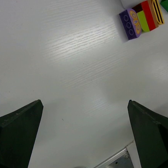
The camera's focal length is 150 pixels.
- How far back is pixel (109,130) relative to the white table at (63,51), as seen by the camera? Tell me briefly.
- 2.0 in, approximately.
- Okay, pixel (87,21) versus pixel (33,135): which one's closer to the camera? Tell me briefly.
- Pixel (33,135) sits closer.
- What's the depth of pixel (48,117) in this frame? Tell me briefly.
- Depth: 11.9 in.
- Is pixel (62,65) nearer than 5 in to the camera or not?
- No.
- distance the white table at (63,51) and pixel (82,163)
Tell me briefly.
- Estimated: 9.9 in.
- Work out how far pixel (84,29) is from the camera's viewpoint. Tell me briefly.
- About 12.1 in.
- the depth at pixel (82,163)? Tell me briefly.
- Around 13.2 in.
